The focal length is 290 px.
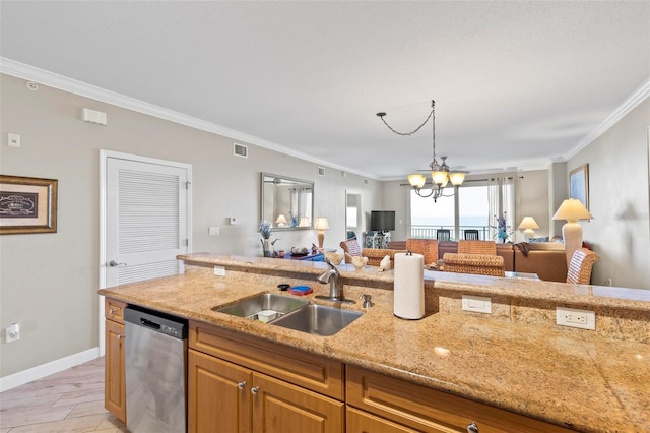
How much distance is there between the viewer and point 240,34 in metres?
2.05

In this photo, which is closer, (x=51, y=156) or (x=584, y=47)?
(x=584, y=47)

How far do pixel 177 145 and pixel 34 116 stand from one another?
1323 mm

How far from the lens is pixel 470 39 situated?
2.09m

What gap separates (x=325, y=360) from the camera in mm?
1178

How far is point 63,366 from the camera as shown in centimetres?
272

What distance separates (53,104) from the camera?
2.68 m

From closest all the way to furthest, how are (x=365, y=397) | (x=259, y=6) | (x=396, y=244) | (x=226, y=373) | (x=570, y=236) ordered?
(x=365, y=397) → (x=226, y=373) → (x=259, y=6) → (x=570, y=236) → (x=396, y=244)

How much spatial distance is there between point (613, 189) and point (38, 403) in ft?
21.0

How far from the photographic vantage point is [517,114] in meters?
3.67

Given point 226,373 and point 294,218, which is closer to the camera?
point 226,373

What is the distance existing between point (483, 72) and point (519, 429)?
2.69m

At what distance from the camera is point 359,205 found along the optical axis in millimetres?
8461

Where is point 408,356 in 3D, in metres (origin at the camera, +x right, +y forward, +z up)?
(0.30, 1.07, -0.51)

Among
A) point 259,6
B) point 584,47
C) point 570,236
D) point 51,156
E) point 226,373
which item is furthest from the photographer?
point 570,236

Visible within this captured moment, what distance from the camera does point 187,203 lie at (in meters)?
3.78

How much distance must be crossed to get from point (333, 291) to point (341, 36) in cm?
175

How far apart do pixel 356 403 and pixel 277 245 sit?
4.28m

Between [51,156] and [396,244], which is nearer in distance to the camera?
[51,156]

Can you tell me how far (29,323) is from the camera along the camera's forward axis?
8.31 ft

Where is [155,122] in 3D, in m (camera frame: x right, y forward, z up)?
(-2.00, 3.47, 1.11)

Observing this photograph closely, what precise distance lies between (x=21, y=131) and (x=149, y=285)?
179 cm

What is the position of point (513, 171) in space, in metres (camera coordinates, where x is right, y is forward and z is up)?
(5.00, 7.80, 1.20)
